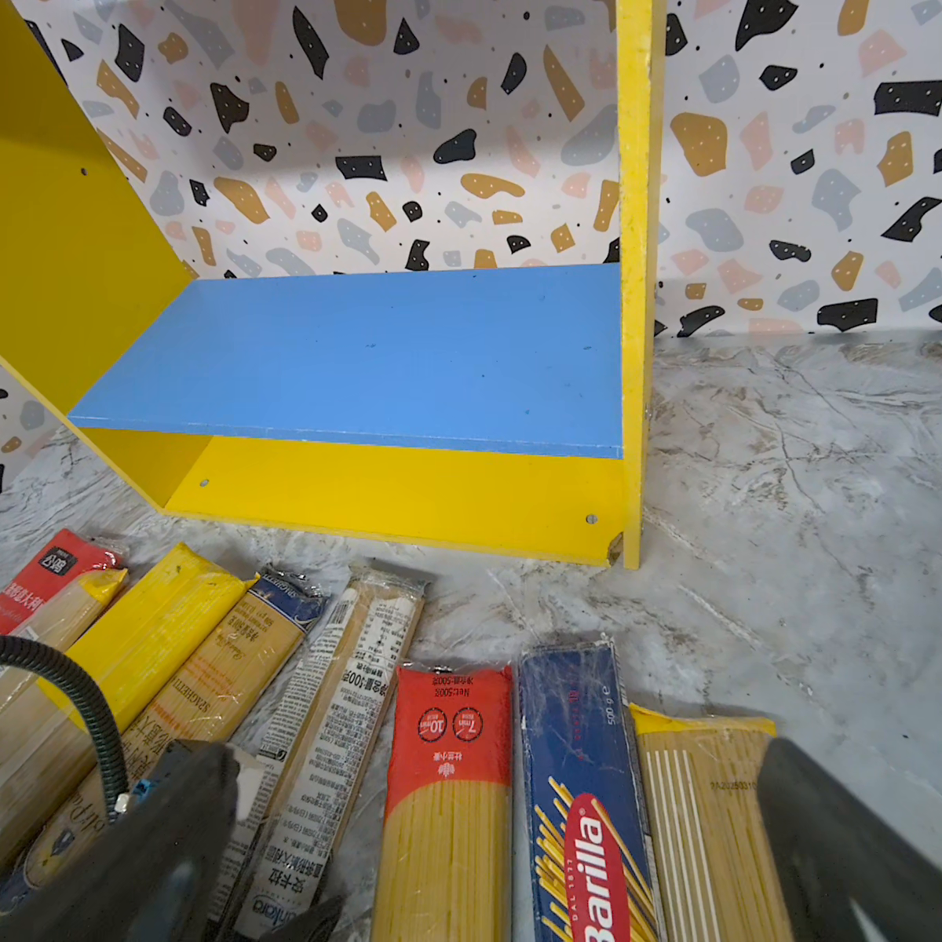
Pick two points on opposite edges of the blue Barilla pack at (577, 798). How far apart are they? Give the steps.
Real size ≈ 6.9 cm
Opposite edges: (526, 806), (641, 789)
Apparent size = sqrt((641 - 526)^2 + (806 - 789)^2) = 116 px
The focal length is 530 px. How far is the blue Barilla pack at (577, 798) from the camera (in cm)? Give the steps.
Depth = focal length * real size / apparent size = 530 * 6.9 / 116 = 31.5 cm
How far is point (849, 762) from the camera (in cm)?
33.0
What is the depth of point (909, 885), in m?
0.062
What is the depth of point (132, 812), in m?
0.075
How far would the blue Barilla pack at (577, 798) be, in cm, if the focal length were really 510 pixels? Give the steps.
Depth = focal length * real size / apparent size = 510 * 6.9 / 116 = 30.3 cm
